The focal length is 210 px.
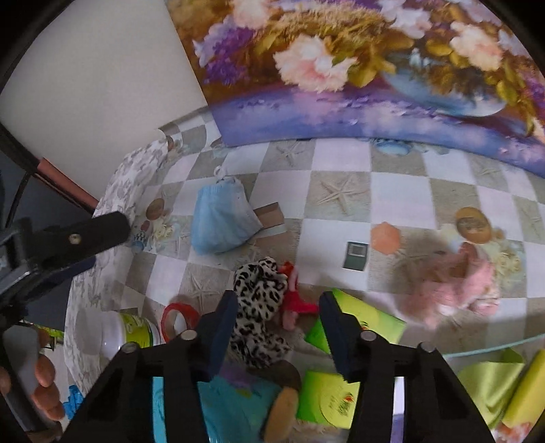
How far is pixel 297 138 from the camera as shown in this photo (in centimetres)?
25.4

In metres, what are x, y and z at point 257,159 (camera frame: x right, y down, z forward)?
(-0.026, -0.106, 0.263)

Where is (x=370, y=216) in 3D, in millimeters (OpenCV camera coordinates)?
(90, -22, 183)

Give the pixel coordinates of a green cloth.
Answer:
(487, 381)

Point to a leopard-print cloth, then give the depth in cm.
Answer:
[258,292], 13.9 cm

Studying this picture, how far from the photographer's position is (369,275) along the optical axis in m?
0.17

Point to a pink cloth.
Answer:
[456, 290]

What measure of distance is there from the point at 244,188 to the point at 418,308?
21.9cm

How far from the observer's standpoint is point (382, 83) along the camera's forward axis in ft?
0.51

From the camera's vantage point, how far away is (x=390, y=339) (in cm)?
12.0

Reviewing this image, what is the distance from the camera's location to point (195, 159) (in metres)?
0.32

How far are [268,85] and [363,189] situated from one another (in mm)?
164

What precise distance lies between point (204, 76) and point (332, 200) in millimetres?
232

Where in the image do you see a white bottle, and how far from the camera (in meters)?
[111, 333], 0.149 meters

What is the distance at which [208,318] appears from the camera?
0.09 m

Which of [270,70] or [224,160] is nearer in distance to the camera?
[270,70]

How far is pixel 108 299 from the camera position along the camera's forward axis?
27.7cm

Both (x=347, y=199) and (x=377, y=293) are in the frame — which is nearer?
(x=377, y=293)

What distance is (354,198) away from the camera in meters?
0.20

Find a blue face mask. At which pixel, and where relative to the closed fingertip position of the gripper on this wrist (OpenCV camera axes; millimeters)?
[221,220], offset (-58, -56, 84)

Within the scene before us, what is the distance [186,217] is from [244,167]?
10.4cm

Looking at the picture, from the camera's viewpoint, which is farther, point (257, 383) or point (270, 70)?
point (270, 70)
